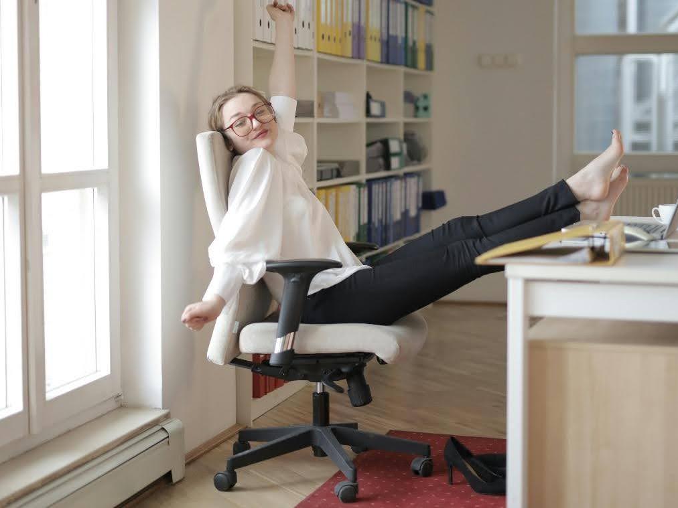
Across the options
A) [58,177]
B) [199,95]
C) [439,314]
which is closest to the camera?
[58,177]

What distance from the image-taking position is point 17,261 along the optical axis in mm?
2364

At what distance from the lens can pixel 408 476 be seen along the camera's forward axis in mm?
2843

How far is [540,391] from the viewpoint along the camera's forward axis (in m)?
1.96

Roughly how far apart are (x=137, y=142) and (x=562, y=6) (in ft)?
11.6

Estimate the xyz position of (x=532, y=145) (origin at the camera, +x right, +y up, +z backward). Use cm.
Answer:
(110, 62, -569)

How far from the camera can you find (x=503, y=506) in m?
2.57

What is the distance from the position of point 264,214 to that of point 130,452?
721 mm

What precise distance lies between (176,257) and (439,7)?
3323 millimetres

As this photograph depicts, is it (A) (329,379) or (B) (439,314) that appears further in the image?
(B) (439,314)

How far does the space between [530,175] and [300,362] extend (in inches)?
135

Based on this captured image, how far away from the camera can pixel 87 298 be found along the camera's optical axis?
8.87ft

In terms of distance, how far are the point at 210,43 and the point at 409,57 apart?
2.37m

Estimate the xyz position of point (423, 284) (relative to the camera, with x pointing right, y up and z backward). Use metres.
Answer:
(0.22, -0.08, -2.61)

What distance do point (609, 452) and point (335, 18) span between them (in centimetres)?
267

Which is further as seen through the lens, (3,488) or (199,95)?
(199,95)

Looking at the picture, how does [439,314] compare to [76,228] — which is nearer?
[76,228]

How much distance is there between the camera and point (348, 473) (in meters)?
2.67

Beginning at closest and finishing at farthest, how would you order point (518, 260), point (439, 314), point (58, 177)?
1. point (518, 260)
2. point (58, 177)
3. point (439, 314)

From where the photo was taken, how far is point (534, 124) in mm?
5667

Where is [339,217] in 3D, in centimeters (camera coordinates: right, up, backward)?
(0, 15, -419)

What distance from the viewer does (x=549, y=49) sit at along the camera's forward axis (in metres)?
5.59

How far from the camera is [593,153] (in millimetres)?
5783
